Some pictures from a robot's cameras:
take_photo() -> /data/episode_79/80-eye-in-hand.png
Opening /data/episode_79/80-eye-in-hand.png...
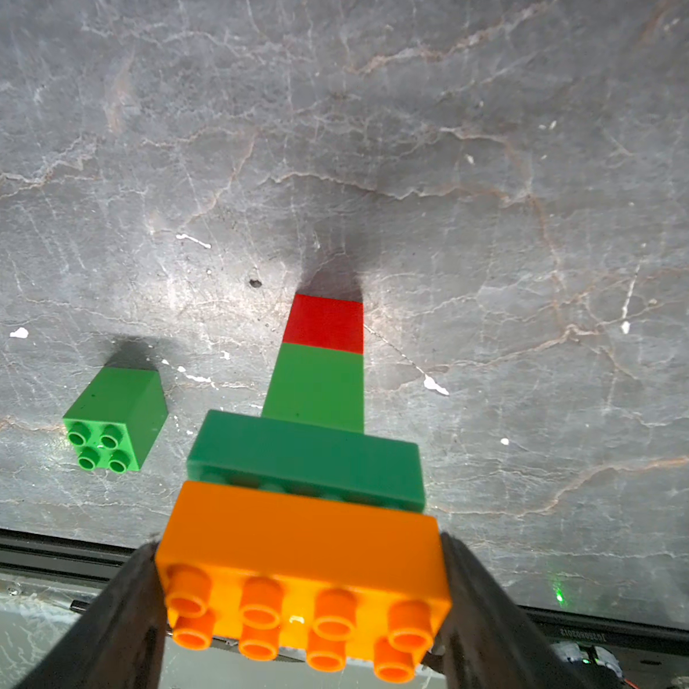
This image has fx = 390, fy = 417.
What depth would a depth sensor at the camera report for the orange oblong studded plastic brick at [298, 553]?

86 mm

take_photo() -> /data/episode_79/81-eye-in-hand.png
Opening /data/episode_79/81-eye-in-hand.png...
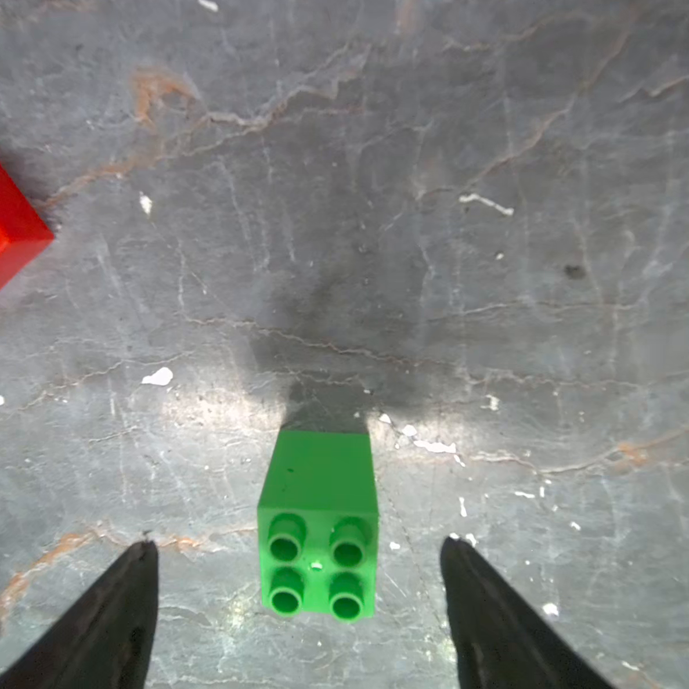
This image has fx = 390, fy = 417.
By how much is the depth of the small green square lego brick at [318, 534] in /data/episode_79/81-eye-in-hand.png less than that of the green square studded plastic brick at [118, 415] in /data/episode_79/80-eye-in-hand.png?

85 mm

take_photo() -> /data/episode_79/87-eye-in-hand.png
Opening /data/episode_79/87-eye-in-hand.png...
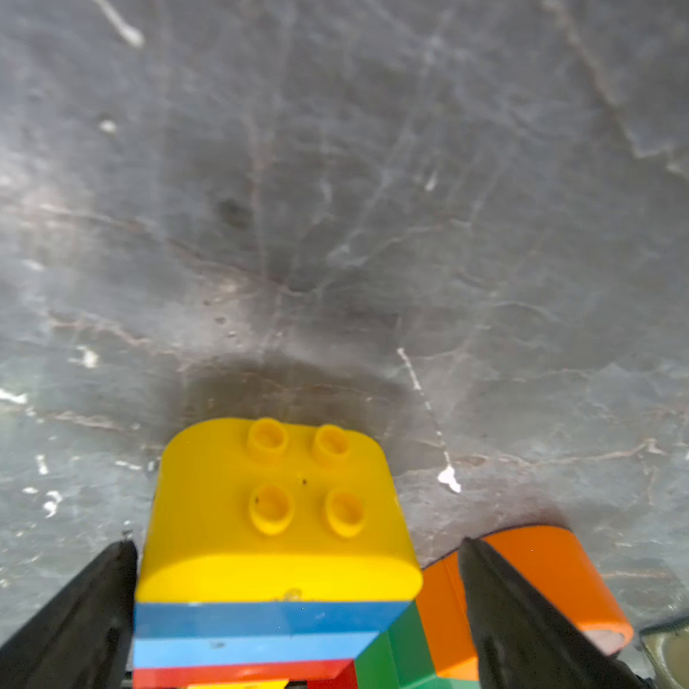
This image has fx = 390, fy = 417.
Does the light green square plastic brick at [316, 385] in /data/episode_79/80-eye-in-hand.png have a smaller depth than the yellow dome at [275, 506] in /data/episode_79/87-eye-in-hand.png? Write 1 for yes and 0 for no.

0

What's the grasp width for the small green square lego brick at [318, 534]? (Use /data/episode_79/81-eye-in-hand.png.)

31 mm

